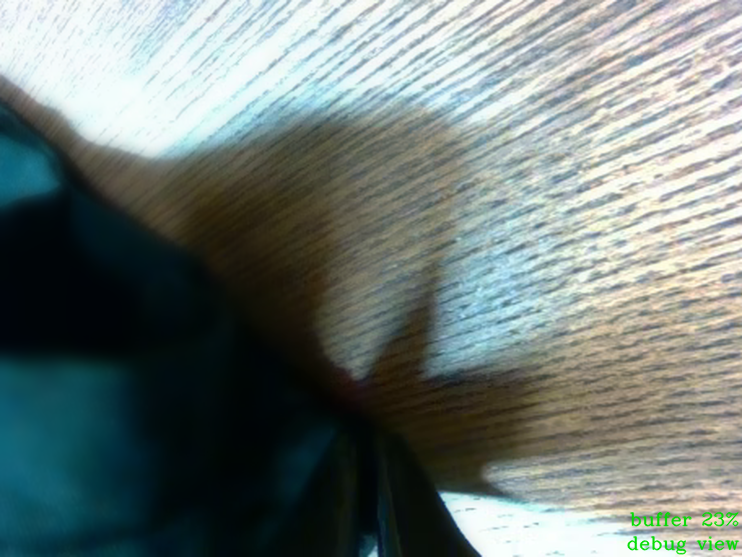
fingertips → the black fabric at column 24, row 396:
5.6 cm
